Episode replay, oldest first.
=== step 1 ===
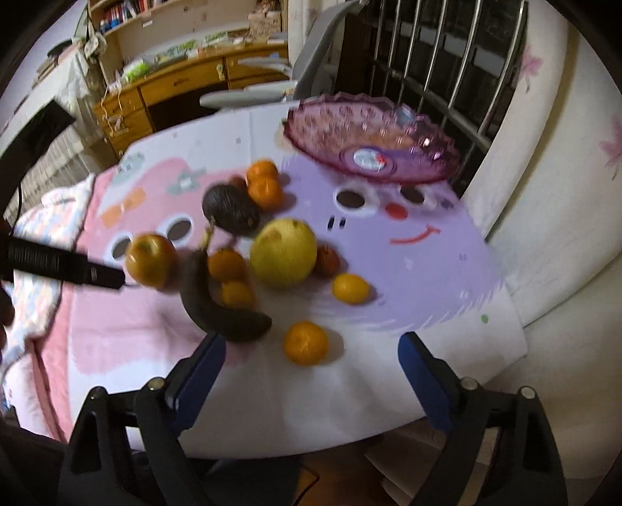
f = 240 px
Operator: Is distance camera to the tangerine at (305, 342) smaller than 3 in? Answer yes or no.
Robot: no
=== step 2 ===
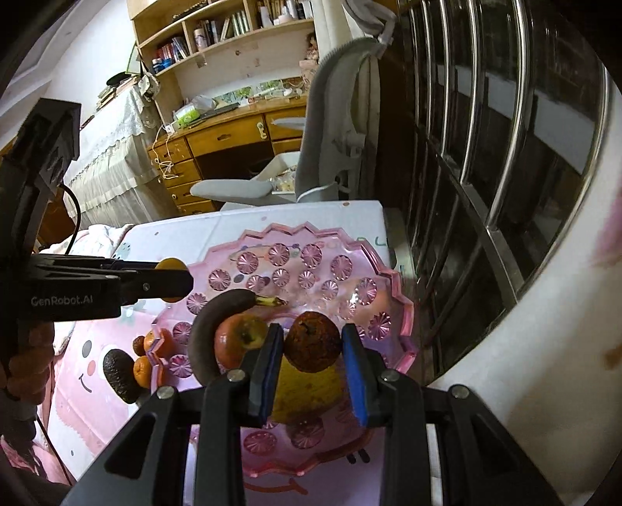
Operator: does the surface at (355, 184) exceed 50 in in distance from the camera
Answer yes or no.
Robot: no
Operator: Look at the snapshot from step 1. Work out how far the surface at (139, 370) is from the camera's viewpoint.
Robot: 8.0 in
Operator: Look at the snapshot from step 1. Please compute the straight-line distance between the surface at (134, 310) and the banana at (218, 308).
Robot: 5.3 in
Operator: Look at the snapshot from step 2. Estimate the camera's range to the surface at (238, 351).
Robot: 8.3 in
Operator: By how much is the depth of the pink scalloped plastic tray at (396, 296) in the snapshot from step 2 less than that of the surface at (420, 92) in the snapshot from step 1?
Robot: 10.1 in
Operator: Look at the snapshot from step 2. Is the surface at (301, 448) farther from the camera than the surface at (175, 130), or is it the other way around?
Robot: the surface at (175, 130)
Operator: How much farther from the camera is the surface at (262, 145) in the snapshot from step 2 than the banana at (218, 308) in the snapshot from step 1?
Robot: 34.5 in
